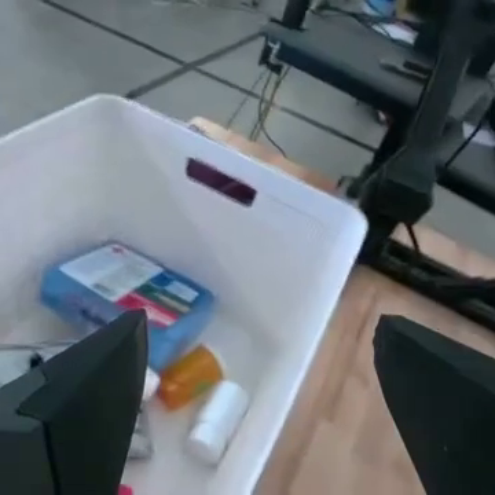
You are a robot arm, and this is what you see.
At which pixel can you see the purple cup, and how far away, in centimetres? This photo doesn't show any purple cup.
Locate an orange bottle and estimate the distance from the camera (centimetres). (190, 374), 44 centimeters
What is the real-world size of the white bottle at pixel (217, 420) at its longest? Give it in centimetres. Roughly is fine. 8 centimeters
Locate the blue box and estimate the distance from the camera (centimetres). (128, 289), 46 centimeters
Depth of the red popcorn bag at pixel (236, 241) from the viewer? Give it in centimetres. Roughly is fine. The camera can't see the red popcorn bag from here.
